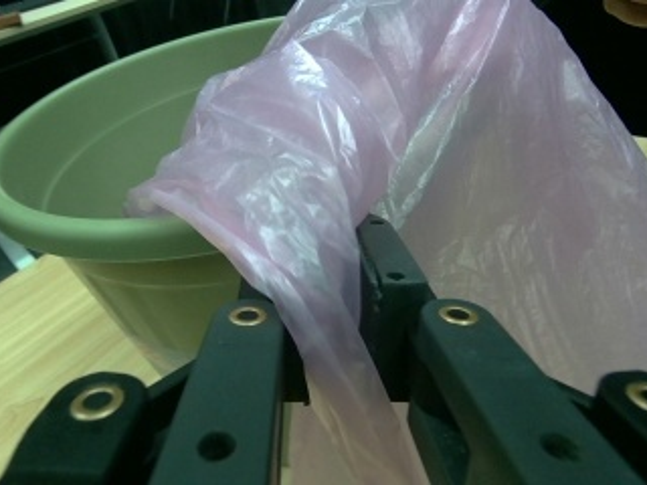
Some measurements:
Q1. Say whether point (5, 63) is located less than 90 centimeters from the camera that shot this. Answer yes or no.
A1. No

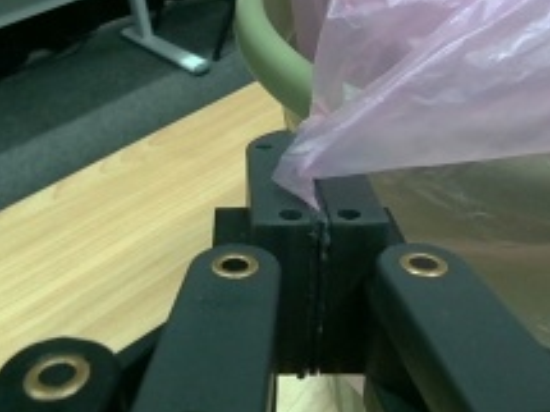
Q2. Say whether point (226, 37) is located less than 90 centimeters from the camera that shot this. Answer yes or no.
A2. No

